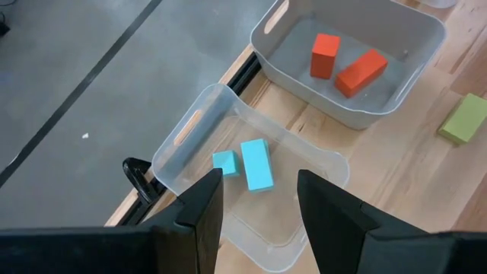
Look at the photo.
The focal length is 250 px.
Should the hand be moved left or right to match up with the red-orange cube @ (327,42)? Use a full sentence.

To reach the red-orange cube @ (327,42), the hand has to go right.

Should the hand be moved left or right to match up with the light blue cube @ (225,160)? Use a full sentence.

To reach the light blue cube @ (225,160), the hand has to go left.

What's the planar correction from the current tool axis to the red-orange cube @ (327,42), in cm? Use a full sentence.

To center the red-orange cube @ (327,42) on the tool axis, the gripper moves 9.2 centimeters right and 6.5 centimeters up.

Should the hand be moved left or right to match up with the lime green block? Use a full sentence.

To reach the lime green block, the hand has to go right.

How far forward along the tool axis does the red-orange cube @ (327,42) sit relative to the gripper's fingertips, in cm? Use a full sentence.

The fingertips would draw level with the red-orange cube @ (327,42) after a forward move of 23.4 centimeters.

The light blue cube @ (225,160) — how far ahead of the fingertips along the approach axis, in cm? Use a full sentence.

In the pointing direction, the distance still to close between the jaws and the light blue cube @ (225,160) is 19.4 centimeters.

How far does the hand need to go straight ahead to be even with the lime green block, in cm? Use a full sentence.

Only counting the approach direction, the lime green block is forward of the fingertip plane by 18.8 centimeters.

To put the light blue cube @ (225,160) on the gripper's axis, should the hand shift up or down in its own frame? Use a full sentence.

In the gripper's frame, the vertical direction toward the light blue cube @ (225,160) is down.

